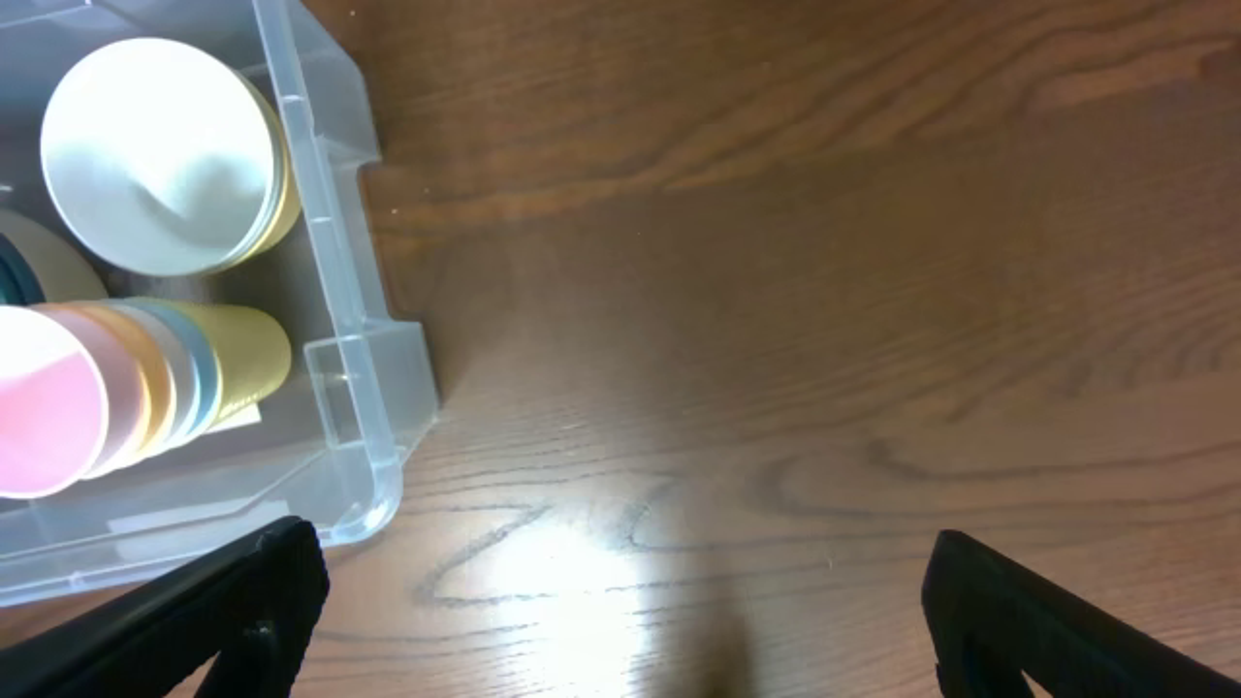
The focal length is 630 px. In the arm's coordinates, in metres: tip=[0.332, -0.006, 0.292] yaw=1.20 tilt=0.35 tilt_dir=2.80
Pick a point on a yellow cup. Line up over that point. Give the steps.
Yellow cup: at (247, 338)
Spot straight below the gripper: (623, 364)
Error right in the image ≈ -0.207 m
Error up in the image ≈ 0.018 m
Image right, in the arm's axes = (cos(yaw), sin(yaw)) = (cos(1.20), sin(1.20)) = (0.362, 0.932)
Image up, in the arm's axes = (-sin(yaw), cos(yaw)) = (-0.932, 0.362)
Move = error right × image right + error up × image up = -0.207 × (0.362, 0.932) + 0.018 × (-0.932, 0.362) = (-0.092, -0.186) m
Goal = tip + move = (0.332, -0.006) + (-0.092, -0.186) = (0.240, -0.192) m
Length of the move = √((-0.092)² + (-0.186)²) = 0.208 m
Lined up already (within 0.02 m)? 0.208 ≥ 0.02, so no
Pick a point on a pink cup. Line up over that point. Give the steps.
Pink cup: at (53, 394)
Spot straight below the gripper: (623, 364)
Error right in the image ≈ -0.220 m
Error up in the image ≈ 0.003 m
Image right, in the arm's axes = (cos(yaw), sin(yaw)) = (cos(1.20), sin(1.20)) = (0.362, 0.932)
Image up, in the arm's axes = (-sin(yaw), cos(yaw)) = (-0.932, 0.362)
Move = error right × image right + error up × image up = -0.220 × (0.362, 0.932) + 0.003 × (-0.932, 0.362) = (-0.082, -0.204) m
Goal = tip + move = (0.332, -0.006) + (-0.082, -0.204) = (0.250, -0.210) m
Length of the move = √((-0.082)² + (-0.204)²) = 0.220 m
Lined up already (within 0.02 m)? 0.220 ≥ 0.02, so no
